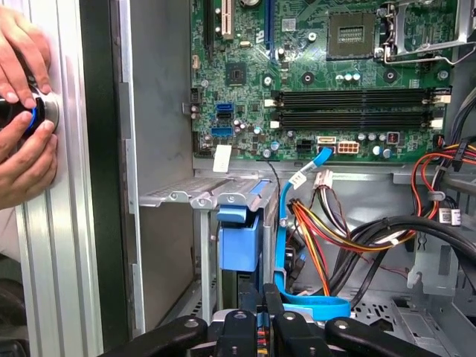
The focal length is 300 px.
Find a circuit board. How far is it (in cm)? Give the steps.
Position in the image: (317, 44)
Edge pixels: (192, 81), (449, 81)
Span in the image = 449 - 192 = 257 px
Physical span ~ 24.8 cm
Depth = focal length * physical span / span in the image = 300 * 24.8 / 257 = 28.9 cm
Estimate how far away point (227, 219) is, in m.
0.173
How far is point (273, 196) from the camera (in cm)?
23.4
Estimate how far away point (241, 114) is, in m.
0.310
